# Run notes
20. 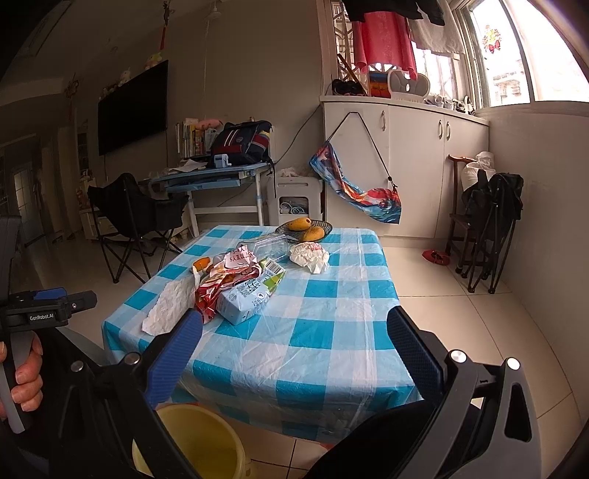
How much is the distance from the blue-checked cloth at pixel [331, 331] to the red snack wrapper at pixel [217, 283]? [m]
0.166 meters.

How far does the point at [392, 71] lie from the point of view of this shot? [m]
1.158 meters.

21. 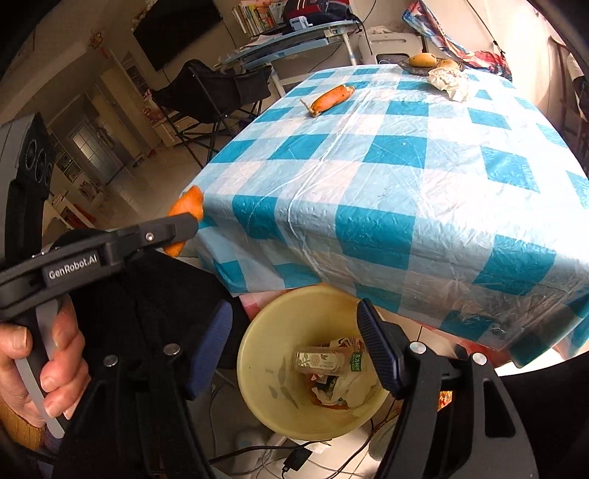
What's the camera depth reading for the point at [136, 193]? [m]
2.120 meters.

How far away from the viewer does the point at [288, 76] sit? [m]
1.321 meters.

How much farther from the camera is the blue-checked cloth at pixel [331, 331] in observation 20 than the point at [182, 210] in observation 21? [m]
0.163 meters.

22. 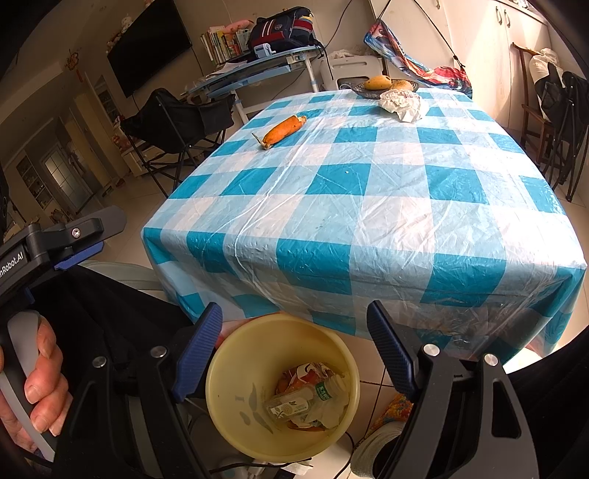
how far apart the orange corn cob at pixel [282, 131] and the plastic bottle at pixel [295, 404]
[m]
0.470 meters.

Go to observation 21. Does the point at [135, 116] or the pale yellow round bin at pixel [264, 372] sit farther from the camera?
The point at [135, 116].

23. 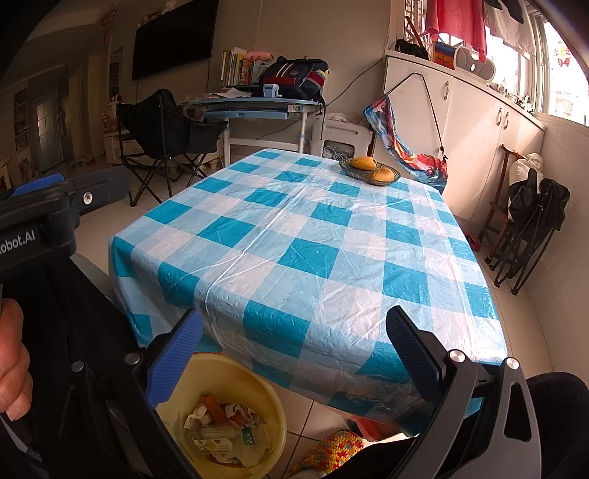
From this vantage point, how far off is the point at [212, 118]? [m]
1.321 meters.

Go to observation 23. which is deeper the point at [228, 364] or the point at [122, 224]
The point at [122, 224].

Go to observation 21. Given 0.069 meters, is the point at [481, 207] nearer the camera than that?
No.

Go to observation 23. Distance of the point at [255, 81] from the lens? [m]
1.269 meters.

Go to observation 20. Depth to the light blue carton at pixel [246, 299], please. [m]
0.314 meters.

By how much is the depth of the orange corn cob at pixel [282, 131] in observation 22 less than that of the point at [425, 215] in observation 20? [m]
1.050 meters.

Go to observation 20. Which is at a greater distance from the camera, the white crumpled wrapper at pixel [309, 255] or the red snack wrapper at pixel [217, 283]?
The white crumpled wrapper.

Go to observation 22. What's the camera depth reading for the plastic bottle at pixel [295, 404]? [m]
0.355 meters.

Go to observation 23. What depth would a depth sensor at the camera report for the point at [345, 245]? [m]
0.267 meters.

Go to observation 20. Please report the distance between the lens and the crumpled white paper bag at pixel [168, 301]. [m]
0.359 meters.

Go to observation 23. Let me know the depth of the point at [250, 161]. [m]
0.501 meters.

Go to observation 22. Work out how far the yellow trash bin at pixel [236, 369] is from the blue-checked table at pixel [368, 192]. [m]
0.332 meters.

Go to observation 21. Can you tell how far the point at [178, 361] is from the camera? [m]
0.068 meters.

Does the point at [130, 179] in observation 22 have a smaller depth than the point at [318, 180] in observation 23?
No.

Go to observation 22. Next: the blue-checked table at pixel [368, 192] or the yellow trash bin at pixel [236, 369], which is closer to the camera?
The blue-checked table.

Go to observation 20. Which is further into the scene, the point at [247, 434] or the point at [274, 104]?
The point at [274, 104].

